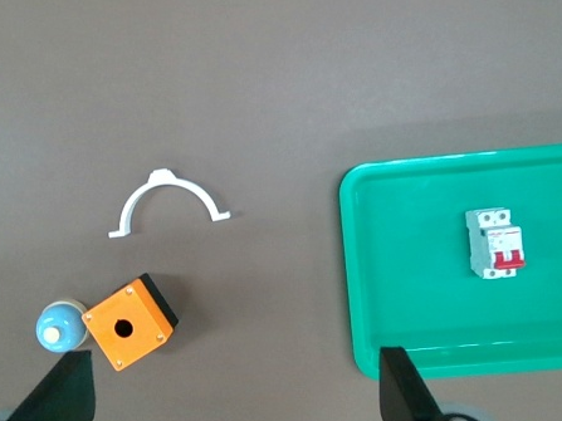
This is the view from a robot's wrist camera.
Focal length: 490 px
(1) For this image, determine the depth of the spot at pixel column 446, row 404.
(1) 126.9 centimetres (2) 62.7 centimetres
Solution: 2
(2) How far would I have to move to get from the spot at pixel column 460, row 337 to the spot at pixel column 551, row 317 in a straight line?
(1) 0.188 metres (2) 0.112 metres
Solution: 2
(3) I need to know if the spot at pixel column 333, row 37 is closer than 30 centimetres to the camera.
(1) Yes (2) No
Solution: 2
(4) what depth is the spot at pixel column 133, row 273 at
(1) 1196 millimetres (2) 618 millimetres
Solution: 2
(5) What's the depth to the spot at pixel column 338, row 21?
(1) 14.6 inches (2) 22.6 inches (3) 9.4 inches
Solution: 2
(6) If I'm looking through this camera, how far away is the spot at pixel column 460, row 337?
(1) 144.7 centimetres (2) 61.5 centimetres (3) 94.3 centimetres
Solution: 2
